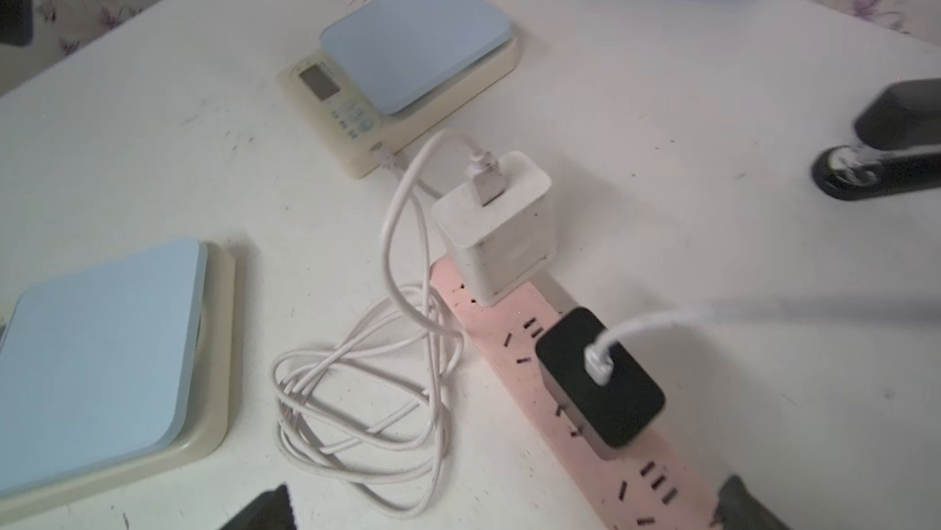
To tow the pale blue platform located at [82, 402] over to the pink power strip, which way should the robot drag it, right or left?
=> right
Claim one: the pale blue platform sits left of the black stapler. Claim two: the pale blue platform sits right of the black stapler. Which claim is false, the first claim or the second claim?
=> the second claim
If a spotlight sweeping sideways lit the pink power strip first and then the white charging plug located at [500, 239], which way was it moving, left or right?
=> left
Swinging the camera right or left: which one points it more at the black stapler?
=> right
